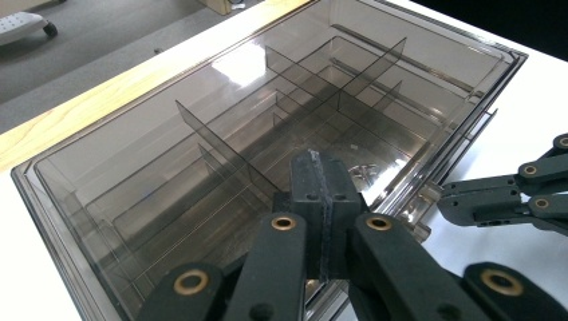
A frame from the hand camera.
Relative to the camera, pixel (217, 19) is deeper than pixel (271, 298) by 143 centimeters.
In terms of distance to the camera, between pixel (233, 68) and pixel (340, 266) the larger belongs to pixel (233, 68).
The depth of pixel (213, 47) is 36 centimeters.
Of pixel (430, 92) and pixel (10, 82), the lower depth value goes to pixel (430, 92).
